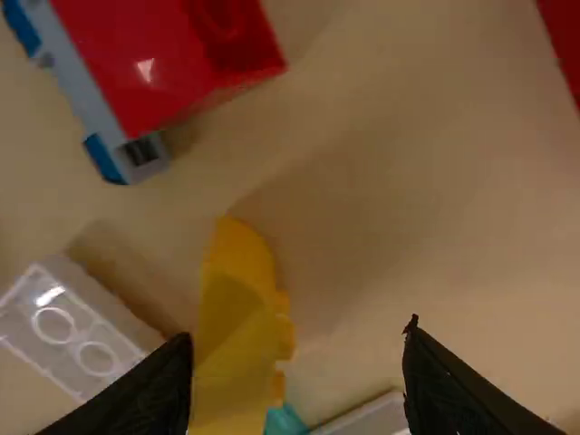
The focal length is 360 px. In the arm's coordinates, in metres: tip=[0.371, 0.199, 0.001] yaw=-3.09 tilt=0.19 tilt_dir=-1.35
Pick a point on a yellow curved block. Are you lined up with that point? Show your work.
Yellow curved block: at (245, 334)
Spot straight below the gripper: (301, 308)
Offset right in the image ≈ -0.013 m
Offset up in the image ≈ 0.010 m (as if seen from straight overhead; perspective puts the point's pixel below the landing spot)
Image right, in the arm's axes = (cos(yaw), sin(yaw)) = (cos(-3.09), sin(-3.09)) = (-0.999, -0.052)
Image up, in the arm's axes = (-sin(yaw), cos(yaw)) = (0.052, -0.999)
Move = offset right × image right + offset up × image up = -0.013 × (-0.999, -0.052) + 0.010 × (0.052, -0.999) = (0.014, -0.009) m
Goal = tip + move = (0.371, 0.199) + (0.014, -0.009) = (0.385, 0.190) m
Length of the move = √(0.014² + (-0.009)²) = 0.017 m
Lined up (within 0.02 m)? 0.017 < 0.02, so yes
